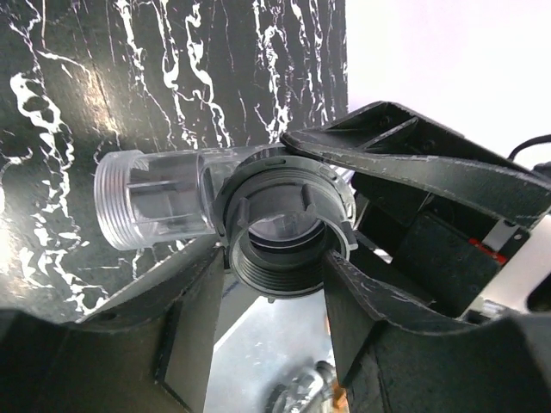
- Which sits in front relative to the camera, pixel (432, 77) or pixel (400, 150)?
- Pixel (400, 150).
- Which object has the greater depth, pixel (480, 111) or pixel (473, 181)?
- Pixel (480, 111).
- Tell me if pixel (435, 59) is nearer to the camera than 30 centimetres. Write 1 for yes and 0 for no.
- 0
- Please tell me the depth of pixel (457, 195) as seen from the camera.
- 15.8 centimetres.
- How far are pixel (480, 111) and pixel (301, 58) from each other?
- 35.8 centimetres.
- How far would I have to move to get from pixel (457, 195) to pixel (473, 181) in a straight line?
- 0.9 centimetres.
